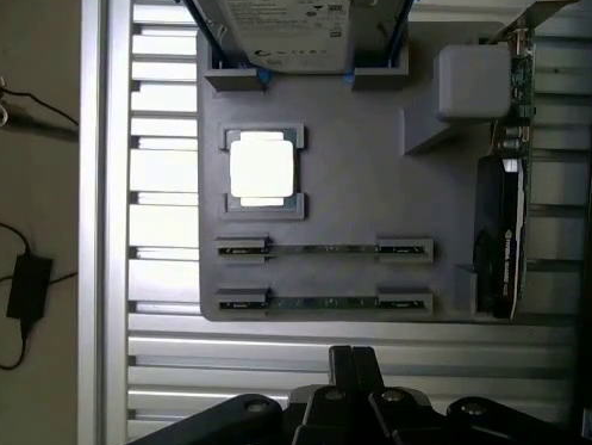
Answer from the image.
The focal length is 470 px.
1. Along the viewing direction, how far away is pixel 20,316? Reply in plain English.
Seen from the camera, pixel 20,316 lies at a depth of 121.2 cm.
2. Quick one: depth of the grey holder at 329,175? Reply in plain English.
The distance between the lens and the grey holder at 329,175 is 32.5 cm.
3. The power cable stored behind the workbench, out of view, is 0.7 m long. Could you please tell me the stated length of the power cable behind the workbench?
0.7 m
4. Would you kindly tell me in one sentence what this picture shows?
The picture shows several computer components held in slots and holders on a grey plate, which rests on a ridged metal surface with a black robotic gripper in front of it.
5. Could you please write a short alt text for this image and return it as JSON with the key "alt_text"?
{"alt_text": "Top-down view of computer parts held in a grey fixture on a slatted metal surface, with a black gripper at the bottom edge"}
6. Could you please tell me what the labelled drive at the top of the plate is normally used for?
Storing computer data
